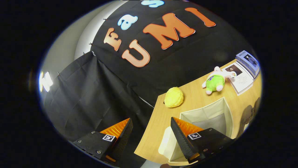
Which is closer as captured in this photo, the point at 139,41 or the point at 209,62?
the point at 209,62

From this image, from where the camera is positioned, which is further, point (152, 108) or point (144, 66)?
point (152, 108)

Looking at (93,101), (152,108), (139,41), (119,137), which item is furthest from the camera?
(152,108)

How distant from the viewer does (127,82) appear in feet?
3.521

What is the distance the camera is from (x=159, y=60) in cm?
69.1

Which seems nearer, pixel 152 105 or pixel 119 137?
pixel 119 137

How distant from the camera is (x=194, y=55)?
20.84 inches

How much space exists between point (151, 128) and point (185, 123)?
58.5 cm

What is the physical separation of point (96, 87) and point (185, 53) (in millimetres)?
1112

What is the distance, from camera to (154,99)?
112.2cm

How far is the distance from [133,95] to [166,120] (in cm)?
64.5

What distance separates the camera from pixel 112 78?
96.3 cm

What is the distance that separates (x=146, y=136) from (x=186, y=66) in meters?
0.806

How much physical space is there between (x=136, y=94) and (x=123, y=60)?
0.585 meters

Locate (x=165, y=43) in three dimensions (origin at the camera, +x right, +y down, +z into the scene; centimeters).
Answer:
(12.2, -42.9, 55.2)

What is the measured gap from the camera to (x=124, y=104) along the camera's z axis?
959 mm

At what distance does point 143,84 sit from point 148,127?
60.7 cm

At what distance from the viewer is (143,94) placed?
1.131m

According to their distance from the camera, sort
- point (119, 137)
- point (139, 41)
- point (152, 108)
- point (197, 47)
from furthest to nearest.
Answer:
1. point (152, 108)
2. point (139, 41)
3. point (197, 47)
4. point (119, 137)

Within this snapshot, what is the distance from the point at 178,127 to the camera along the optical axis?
9.7 centimetres

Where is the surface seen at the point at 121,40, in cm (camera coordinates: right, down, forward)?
(-32.8, -59.1, 63.7)

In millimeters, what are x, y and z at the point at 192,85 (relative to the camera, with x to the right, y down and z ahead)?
(363, -16, 594)

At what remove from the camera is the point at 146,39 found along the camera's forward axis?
568 millimetres
